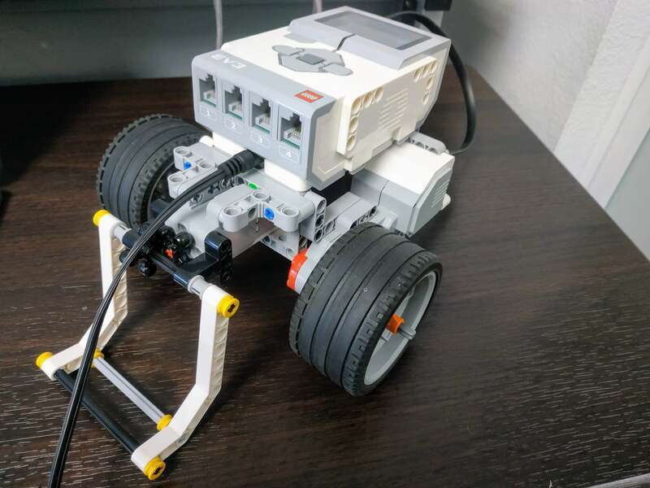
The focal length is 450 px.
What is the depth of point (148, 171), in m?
0.236
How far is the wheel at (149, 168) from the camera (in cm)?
25.4
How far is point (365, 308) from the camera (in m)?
0.181
